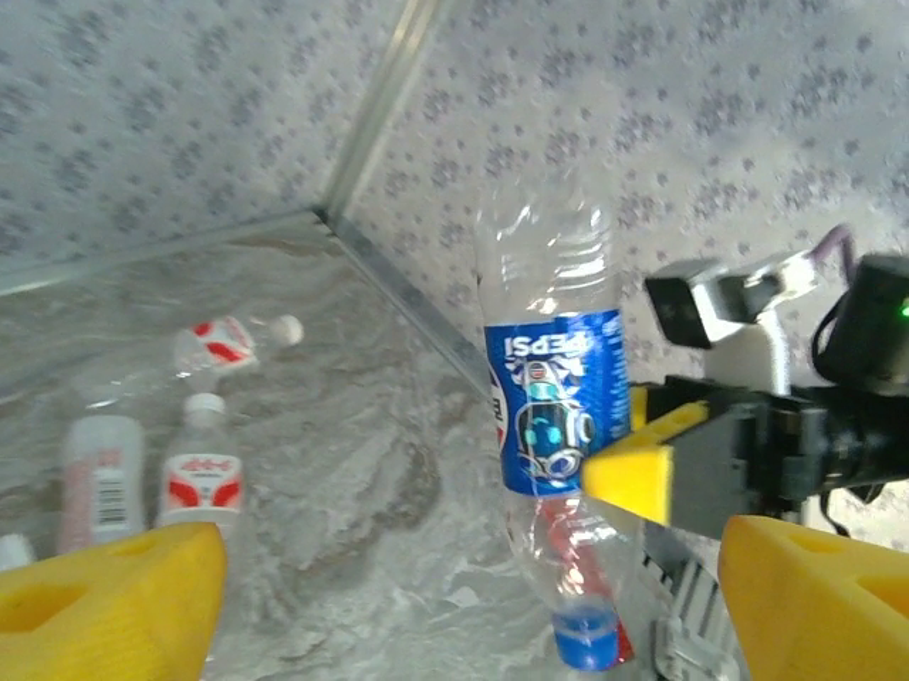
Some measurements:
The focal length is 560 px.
What is the projected distance from the fingertips to the blue-label bottle at (554, 412) along the approach direction? (in cm) Just the number. 13.6
What's the approach distance from the fingertips to the white-label bottle at (101, 490)? (in cm) Just the number. 24.2
Does the hand's line of travel pass the blue-label bottle at (554, 412) at a distance of 5cm or less? Yes or no? no
Does the white-label bottle at (101, 490) appear on the left or right relative to the tool tip? left
